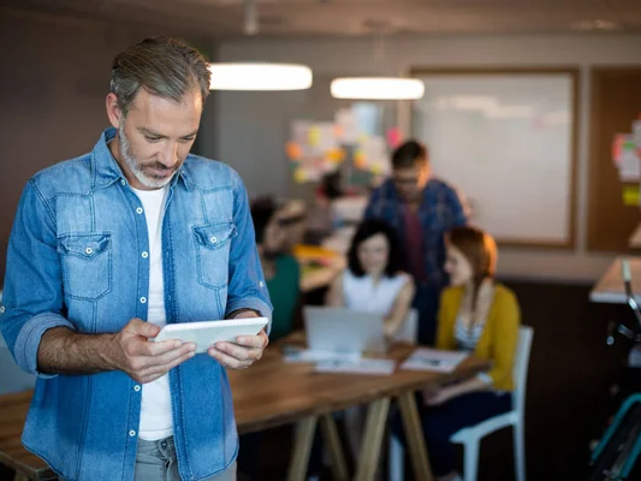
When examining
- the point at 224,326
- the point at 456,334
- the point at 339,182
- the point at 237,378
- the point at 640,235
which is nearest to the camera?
the point at 224,326

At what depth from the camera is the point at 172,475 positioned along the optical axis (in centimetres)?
192

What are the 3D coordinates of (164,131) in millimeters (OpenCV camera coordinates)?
(-301, -209, 1799)

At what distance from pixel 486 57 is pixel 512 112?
0.66 metres

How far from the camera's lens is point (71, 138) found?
331 inches

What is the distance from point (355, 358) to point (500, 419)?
697 millimetres

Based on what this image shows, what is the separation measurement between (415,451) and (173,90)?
2.19m

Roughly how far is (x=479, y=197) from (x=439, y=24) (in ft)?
7.30

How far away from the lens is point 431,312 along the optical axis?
5134mm

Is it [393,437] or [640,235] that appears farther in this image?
[640,235]

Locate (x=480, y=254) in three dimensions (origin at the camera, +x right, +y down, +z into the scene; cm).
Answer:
(68, 6, 401)

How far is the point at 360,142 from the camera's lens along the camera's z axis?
10.4 metres

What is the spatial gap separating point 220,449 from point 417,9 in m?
5.94

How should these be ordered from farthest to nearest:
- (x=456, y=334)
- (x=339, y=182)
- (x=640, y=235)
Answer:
1. (x=339, y=182)
2. (x=640, y=235)
3. (x=456, y=334)

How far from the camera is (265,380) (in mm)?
3304

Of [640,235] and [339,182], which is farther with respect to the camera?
[339,182]

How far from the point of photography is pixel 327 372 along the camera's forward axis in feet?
11.3

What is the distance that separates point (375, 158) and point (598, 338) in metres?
3.86

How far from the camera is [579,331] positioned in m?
7.64

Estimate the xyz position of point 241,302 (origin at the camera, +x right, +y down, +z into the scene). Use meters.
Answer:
(-0.17, 0.13, 2.01)

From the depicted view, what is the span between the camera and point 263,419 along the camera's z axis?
284 cm

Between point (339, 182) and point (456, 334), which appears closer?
point (456, 334)

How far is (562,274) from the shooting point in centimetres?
1011
